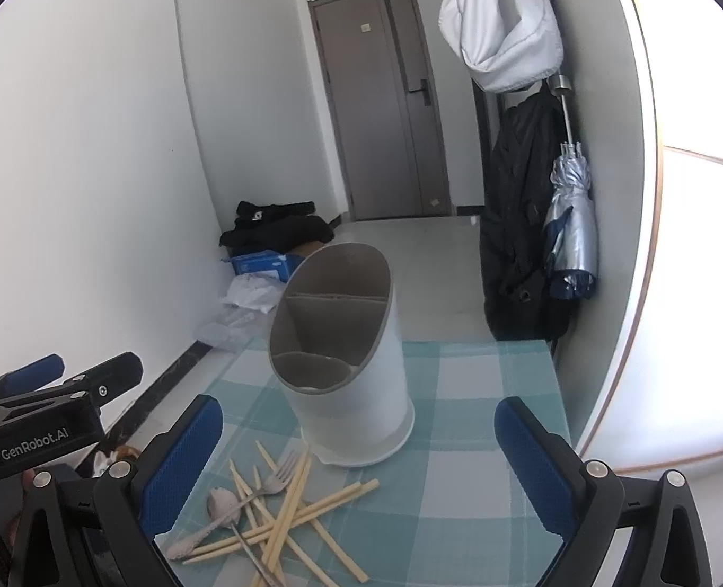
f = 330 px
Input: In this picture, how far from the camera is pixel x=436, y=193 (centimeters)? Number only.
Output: 241.0
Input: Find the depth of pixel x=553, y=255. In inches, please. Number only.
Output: 15.2
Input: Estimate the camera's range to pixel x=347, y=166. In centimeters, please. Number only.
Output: 251.7
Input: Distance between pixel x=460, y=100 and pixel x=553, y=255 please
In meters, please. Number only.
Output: 2.124
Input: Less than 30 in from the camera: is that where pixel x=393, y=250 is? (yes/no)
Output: no
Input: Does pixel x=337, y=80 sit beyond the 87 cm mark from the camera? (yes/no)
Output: yes
